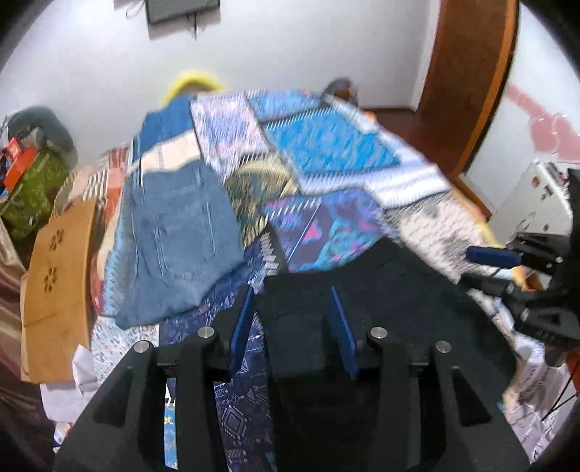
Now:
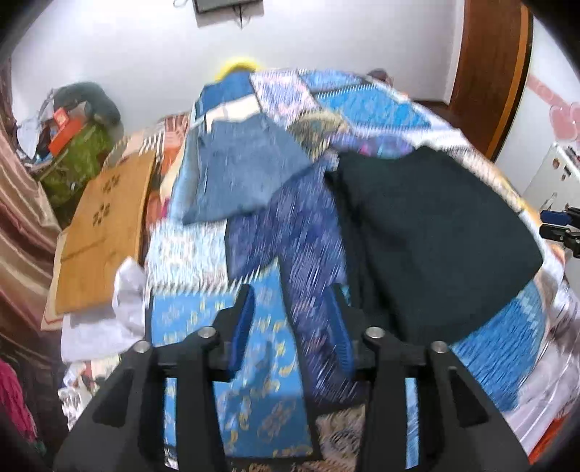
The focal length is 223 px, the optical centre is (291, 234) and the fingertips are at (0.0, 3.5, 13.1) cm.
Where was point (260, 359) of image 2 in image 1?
out of view
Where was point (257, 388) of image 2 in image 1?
out of view
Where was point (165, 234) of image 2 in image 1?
[102, 339]
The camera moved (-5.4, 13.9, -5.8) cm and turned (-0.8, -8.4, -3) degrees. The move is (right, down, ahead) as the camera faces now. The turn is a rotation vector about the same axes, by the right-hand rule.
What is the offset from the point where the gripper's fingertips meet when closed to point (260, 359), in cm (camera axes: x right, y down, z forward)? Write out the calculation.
Match in image 1: out of view, so can't triangulate
Depth by eye ~ 17.9 cm
Right of the camera ~ -2.8 cm
Down from the camera ~ 11.4 cm
Offset = (right, down, depth) - fingertips = (-2.8, 11.4, 17.9) - (0.0, 3.5, 13.1) = (-2.8, 7.9, 4.8) cm
Between the fingers? no
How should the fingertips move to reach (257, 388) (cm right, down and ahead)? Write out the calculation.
Match in image 1: out of view, so can't triangulate
Depth by eye ~ 15.7 cm
Right of the camera ~ -2.9 cm
Down from the camera ~ 13.3 cm
Offset = (right, down, depth) - fingertips = (-2.9, 13.3, 15.7) - (0.0, 3.5, 13.1) = (-2.9, 9.8, 2.6) cm
Between the fingers? no
